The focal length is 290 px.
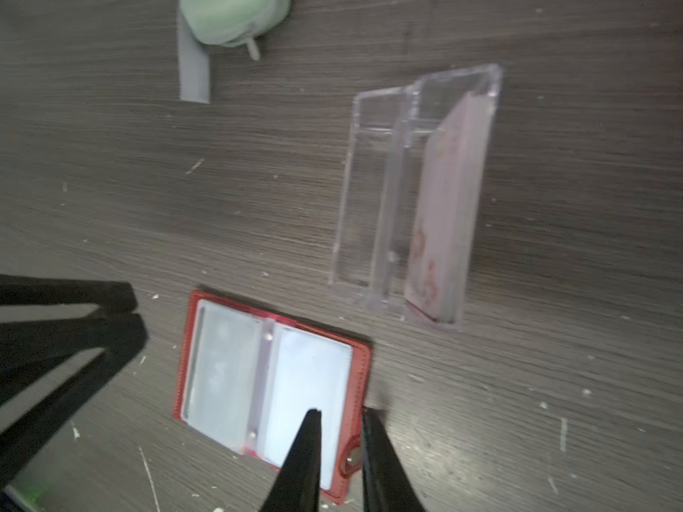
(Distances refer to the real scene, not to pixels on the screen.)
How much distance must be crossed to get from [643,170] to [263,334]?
0.796 ft

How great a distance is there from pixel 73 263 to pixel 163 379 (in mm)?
167

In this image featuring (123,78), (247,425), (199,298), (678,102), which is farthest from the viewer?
(123,78)

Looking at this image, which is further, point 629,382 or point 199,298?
point 199,298

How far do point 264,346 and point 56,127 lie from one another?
34.8 cm

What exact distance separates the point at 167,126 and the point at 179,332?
175 millimetres

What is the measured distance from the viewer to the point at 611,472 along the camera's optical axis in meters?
0.144

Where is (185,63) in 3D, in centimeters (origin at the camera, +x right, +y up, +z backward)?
(-12.1, 14.0, -22.3)

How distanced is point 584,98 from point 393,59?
111 mm

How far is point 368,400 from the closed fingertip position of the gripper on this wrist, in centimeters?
10.6

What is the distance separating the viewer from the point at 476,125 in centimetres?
11.0

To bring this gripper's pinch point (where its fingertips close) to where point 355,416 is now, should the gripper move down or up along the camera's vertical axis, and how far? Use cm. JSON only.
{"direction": "down", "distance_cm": 4.8}

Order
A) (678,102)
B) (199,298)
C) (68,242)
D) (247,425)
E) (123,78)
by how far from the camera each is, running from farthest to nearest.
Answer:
(68,242), (123,78), (199,298), (247,425), (678,102)

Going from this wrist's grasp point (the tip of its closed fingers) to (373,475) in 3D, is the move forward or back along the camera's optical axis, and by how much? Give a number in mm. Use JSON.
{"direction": "back", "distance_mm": 29}

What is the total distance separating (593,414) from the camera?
14.8 centimetres

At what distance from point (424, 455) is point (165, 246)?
0.848 ft

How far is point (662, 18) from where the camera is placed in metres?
0.143

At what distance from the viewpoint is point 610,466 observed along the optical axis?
14.4 centimetres

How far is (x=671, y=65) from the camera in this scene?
0.142 metres

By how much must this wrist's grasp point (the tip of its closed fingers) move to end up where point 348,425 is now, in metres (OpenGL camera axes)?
(0.005, -0.054, -0.095)

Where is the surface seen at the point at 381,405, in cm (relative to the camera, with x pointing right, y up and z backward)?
(2.6, -9.3, -18.8)

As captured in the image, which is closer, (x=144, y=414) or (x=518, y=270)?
(x=518, y=270)

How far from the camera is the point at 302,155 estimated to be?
213 mm

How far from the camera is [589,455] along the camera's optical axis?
0.148 meters

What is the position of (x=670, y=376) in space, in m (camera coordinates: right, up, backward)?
(0.160, -0.055, -0.138)

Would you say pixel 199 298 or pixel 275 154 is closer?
pixel 275 154

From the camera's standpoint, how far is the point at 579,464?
0.149 meters
